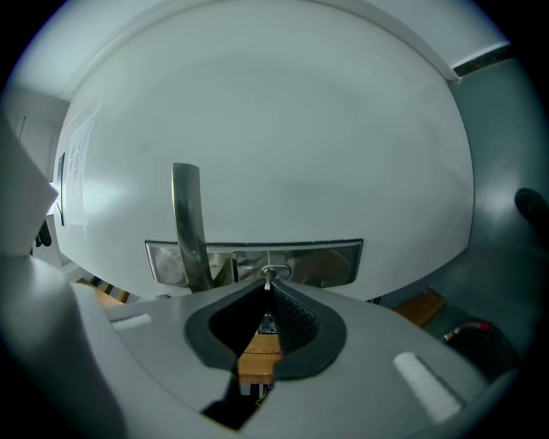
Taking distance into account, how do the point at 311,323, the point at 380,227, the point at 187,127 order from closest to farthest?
the point at 311,323 → the point at 187,127 → the point at 380,227

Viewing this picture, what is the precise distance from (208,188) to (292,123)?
0.414 feet

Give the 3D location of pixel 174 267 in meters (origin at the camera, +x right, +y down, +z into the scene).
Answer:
(-0.143, 0.070, 0.152)

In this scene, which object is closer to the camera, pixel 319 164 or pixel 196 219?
pixel 196 219

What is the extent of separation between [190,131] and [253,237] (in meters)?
0.16

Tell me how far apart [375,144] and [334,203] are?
0.11 meters

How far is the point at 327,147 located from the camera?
0.14m

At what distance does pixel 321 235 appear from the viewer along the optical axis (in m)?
0.16

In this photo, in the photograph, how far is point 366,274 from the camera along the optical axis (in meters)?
0.17

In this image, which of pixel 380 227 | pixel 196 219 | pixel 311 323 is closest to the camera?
pixel 311 323

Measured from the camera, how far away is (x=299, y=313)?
0.07 meters

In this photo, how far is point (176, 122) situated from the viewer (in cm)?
12.7

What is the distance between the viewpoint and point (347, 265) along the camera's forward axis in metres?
0.16

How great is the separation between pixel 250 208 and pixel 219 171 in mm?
58

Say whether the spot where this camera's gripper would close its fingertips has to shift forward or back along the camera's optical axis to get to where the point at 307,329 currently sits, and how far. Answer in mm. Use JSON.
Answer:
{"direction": "back", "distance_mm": 47}

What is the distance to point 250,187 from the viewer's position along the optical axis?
0.14 m

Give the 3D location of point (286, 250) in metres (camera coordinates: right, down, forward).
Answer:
(0.015, 0.040, 0.153)

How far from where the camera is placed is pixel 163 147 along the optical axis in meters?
0.13

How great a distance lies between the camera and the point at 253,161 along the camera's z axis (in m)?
0.14

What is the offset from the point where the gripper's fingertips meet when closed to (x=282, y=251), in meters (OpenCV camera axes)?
(0.017, -0.012, 0.047)

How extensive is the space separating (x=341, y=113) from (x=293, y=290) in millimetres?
206

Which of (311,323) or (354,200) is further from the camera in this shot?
(354,200)

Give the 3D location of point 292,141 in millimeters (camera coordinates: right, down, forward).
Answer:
(20, -88, 136)

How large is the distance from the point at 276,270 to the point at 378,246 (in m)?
0.16

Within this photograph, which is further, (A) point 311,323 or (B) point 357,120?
(B) point 357,120

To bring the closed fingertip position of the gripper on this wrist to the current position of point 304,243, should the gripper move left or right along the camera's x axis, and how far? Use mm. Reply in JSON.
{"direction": "right", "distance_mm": 45}

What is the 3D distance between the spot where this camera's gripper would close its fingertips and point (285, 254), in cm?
5.2
